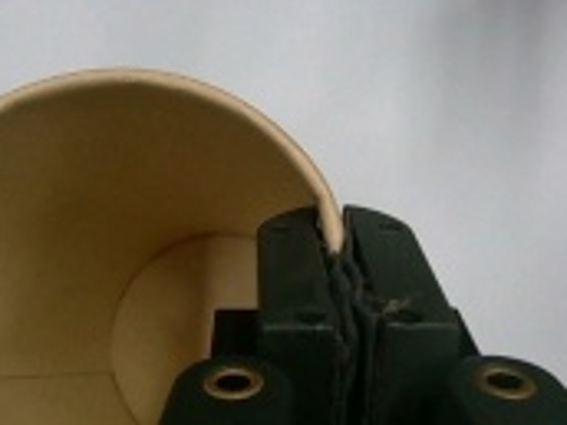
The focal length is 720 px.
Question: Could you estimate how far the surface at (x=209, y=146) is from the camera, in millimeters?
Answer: Estimated at 141 mm.

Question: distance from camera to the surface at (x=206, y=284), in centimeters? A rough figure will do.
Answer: I'd say 19 cm.

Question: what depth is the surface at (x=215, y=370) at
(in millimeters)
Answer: 75 mm, roughly.

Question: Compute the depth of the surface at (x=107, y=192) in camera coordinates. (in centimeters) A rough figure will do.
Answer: About 16 cm from the camera.

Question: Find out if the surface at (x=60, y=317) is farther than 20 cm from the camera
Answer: no

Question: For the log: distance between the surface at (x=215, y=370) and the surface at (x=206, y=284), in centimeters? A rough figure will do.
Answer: About 11 cm.

